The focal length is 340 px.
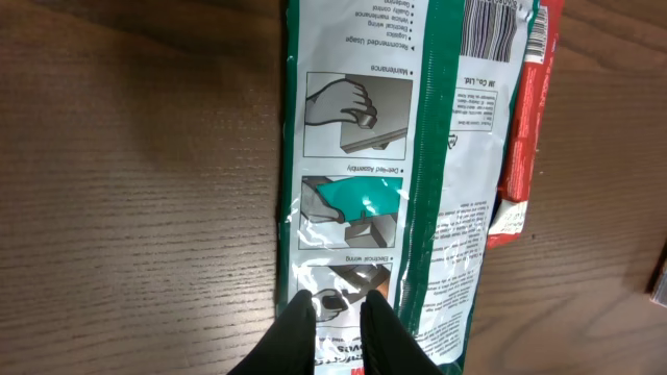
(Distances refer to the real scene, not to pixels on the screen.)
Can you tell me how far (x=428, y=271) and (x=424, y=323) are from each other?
0.036 meters

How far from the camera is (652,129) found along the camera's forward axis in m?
0.264

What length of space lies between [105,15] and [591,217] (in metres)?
0.333

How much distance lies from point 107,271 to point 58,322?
3.1 cm

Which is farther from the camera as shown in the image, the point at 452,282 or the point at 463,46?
the point at 452,282

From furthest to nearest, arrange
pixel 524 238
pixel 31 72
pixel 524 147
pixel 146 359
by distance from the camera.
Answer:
pixel 524 238 > pixel 524 147 > pixel 146 359 > pixel 31 72

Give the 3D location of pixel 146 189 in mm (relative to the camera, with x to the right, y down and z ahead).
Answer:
(-84, 1, 149)

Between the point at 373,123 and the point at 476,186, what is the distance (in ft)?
0.263

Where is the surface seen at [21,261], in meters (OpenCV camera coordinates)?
(-0.132, 0.031, 0.140)

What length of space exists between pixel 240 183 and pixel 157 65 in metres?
0.061

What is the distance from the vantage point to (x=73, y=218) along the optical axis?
0.142 metres

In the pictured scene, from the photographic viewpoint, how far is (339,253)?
17.2 centimetres

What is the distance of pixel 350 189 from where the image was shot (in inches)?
6.49

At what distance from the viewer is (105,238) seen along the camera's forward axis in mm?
149

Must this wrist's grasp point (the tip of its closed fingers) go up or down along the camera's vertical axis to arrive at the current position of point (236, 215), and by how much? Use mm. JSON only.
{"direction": "up", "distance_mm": 20}

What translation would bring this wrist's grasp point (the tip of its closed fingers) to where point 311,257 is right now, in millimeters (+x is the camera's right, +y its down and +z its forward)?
(-12, 1, 73)

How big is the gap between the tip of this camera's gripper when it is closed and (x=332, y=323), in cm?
9.6

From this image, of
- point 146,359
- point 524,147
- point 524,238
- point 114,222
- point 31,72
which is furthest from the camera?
point 524,238

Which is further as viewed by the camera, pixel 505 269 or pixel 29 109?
pixel 505 269

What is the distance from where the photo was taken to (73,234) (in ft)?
0.472

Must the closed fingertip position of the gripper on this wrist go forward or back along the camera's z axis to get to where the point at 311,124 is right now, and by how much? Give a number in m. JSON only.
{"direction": "forward", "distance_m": 0.055}

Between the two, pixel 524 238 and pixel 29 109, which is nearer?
pixel 29 109

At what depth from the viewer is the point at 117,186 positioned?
0.477ft

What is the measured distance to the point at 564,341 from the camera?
0.294m

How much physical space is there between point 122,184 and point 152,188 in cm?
1.2

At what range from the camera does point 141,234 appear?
0.503ft

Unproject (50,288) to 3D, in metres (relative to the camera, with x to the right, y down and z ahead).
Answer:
(-0.125, 0.044, 0.146)
